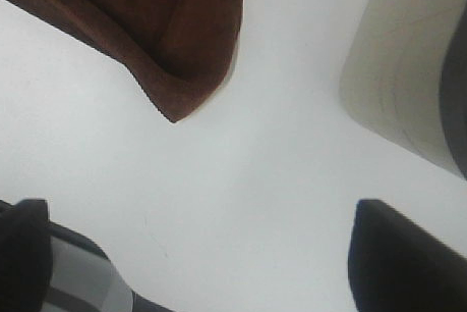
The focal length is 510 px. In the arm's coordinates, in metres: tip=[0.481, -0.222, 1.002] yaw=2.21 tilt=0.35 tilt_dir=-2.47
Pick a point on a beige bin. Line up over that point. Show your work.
Beige bin: pixel (421, 65)
Going straight down, the gripper lands at: (195, 142)
Gap right in the picture ≈ 0.095 m
Gap up in the picture ≈ 0.046 m
Picture right, in the arm's axes = (cos(yaw), sin(yaw)) = (cos(2.21), sin(2.21)) = (-0.597, 0.803)
Picture up, in the arm's axes = (-sin(yaw), cos(yaw)) = (-0.803, -0.597)
Move = gap right * picture right + gap up * picture up = 0.095 * (-0.597, 0.803) + 0.046 * (-0.803, -0.597) = (-0.094, 0.049) m
New position = tip + move = (0.481, -0.222) + (-0.094, 0.049) = (0.387, -0.173) m
Distance to move = sqrt((-0.094)^2 + 0.049^2) = 0.106 m
Lined up before moving (within 0.02 m)? 0.106 >= 0.02, so no
